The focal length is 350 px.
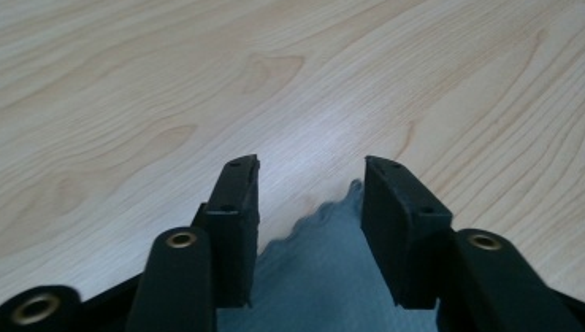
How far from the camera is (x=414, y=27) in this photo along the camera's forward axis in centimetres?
19.8

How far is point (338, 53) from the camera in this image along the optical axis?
0.184 meters

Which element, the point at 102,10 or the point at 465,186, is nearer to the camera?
the point at 465,186

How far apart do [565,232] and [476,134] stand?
55 mm

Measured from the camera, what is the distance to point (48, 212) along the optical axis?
131 millimetres

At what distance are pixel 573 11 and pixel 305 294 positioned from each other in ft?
0.781

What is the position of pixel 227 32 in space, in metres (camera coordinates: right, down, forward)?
(-0.035, -0.071, 0.182)

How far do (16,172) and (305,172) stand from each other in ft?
0.395

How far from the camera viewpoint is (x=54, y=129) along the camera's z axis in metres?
0.147

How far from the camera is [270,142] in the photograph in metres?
0.156

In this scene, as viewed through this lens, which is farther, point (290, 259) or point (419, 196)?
point (290, 259)

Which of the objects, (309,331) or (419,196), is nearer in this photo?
(419,196)

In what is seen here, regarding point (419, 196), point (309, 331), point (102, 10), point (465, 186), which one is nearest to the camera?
point (419, 196)

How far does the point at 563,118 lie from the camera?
18.0 centimetres

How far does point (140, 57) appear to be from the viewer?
0.168 meters

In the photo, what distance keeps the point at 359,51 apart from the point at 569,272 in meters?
0.136

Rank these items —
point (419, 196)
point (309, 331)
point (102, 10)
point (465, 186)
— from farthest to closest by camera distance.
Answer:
point (102, 10) > point (465, 186) > point (309, 331) > point (419, 196)

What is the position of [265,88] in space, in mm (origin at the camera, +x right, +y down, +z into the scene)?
(-13, -38, 168)

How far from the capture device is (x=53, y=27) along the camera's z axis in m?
0.171

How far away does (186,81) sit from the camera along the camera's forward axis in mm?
165

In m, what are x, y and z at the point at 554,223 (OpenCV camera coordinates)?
(0.113, 0.025, 0.153)

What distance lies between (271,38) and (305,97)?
0.041 metres

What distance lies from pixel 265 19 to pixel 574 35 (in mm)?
182
